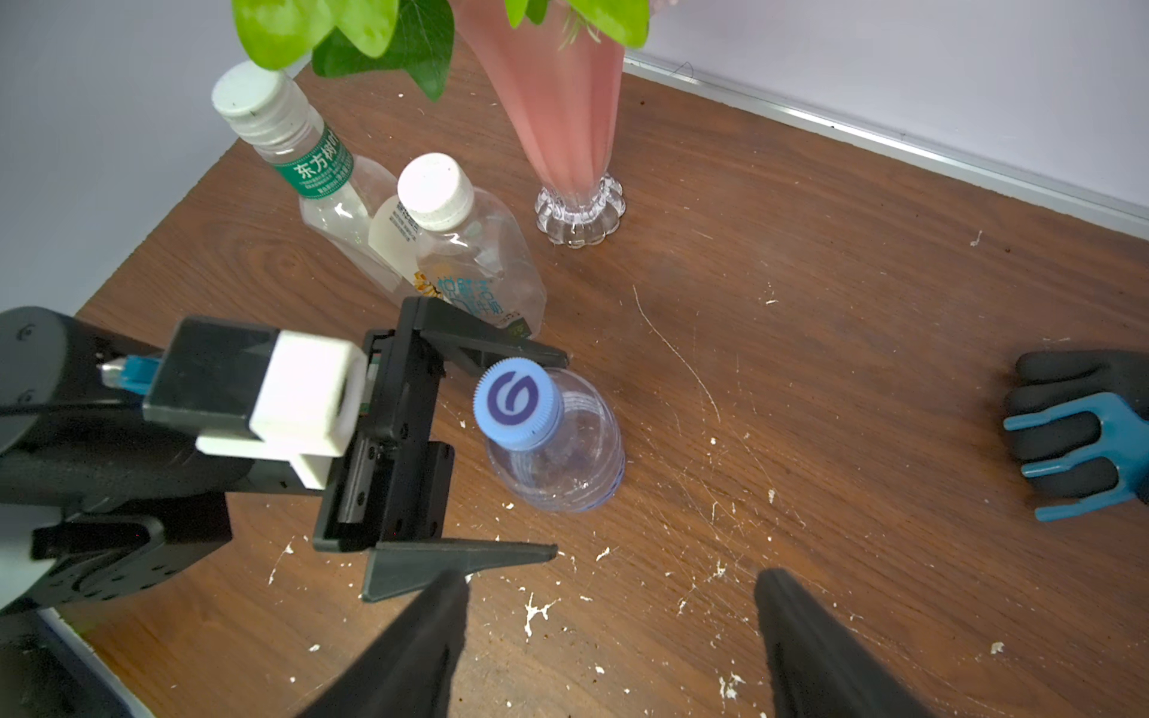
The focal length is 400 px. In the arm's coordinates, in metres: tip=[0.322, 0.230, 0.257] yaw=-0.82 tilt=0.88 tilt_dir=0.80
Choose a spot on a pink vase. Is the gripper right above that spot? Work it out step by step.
Pink vase: at (556, 78)
Where the gripper would land: (613, 563)
Offset right in the picture ≈ -0.029 m
Offset up in the picture ≈ 0.249 m
Picture right, in the arm's axes = (cos(yaw), sin(yaw)) = (cos(-0.82), sin(-0.82)) = (0.682, -0.731)
Picture up, in the arm's axes = (-sin(yaw), cos(yaw)) = (0.731, 0.682)
Move = offset right × picture right + offset up × picture up = -0.029 × (0.682, -0.731) + 0.249 × (0.731, 0.682) = (0.162, 0.191) m
New position = tip + move = (0.322, 0.230) + (0.162, 0.191) = (0.484, 0.421) m
Length of the move = √(0.162² + 0.191²) = 0.250 m
Lined up (within 0.02 m)? 0.250 ≥ 0.02, so no
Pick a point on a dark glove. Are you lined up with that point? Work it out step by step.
Dark glove: at (1063, 377)
Where the gripper would land: (613, 563)
Offset right in the picture ≈ 0.370 m
Offset up in the picture ≈ 0.134 m
Picture right, in the arm's axes = (cos(yaw), sin(yaw)) = (cos(-0.82), sin(-0.82)) = (0.682, -0.731)
Picture up, in the arm's axes = (-sin(yaw), cos(yaw)) = (0.731, 0.682)
Move = offset right × picture right + offset up × picture up = 0.370 × (0.682, -0.731) + 0.134 × (0.731, 0.682) = (0.350, -0.179) m
New position = tip + move = (0.322, 0.230) + (0.350, -0.179) = (0.672, 0.051) m
Length of the move = √(0.350² + (-0.179)²) = 0.393 m
Lined up (within 0.02 m)? 0.393 ≥ 0.02, so no
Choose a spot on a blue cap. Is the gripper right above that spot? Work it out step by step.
Blue cap: at (516, 395)
Where the gripper would land: (613, 563)
Offset right in the picture ≈ -0.035 m
Offset up in the picture ≈ 0.062 m
Picture right, in the arm's axes = (cos(yaw), sin(yaw)) = (cos(-0.82), sin(-0.82)) = (0.682, -0.731)
Picture up, in the arm's axes = (-sin(yaw), cos(yaw)) = (0.731, 0.682)
Move = offset right × picture right + offset up × picture up = -0.035 × (0.682, -0.731) + 0.062 × (0.731, 0.682) = (0.021, 0.068) m
New position = tip + move = (0.322, 0.230) + (0.021, 0.068) = (0.343, 0.298) m
Length of the move = √(0.021² + 0.068²) = 0.071 m
Lined up (within 0.02 m)? 0.071 ≥ 0.02, so no
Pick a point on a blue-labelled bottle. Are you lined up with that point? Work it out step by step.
Blue-labelled bottle: at (544, 417)
Where the gripper would land: (613, 563)
Offset right in the picture ≈ -0.025 m
Offset up in the picture ≈ 0.054 m
Picture right, in the arm's axes = (cos(yaw), sin(yaw)) = (cos(-0.82), sin(-0.82)) = (0.682, -0.731)
Picture up, in the arm's axes = (-sin(yaw), cos(yaw)) = (0.731, 0.682)
Move = offset right × picture right + offset up × picture up = -0.025 × (0.682, -0.731) + 0.054 × (0.731, 0.682) = (0.022, 0.055) m
New position = tip + move = (0.322, 0.230) + (0.022, 0.055) = (0.344, 0.285) m
Length of the move = √(0.022² + 0.055²) = 0.059 m
Lined up (within 0.02 m)? 0.059 ≥ 0.02, so no
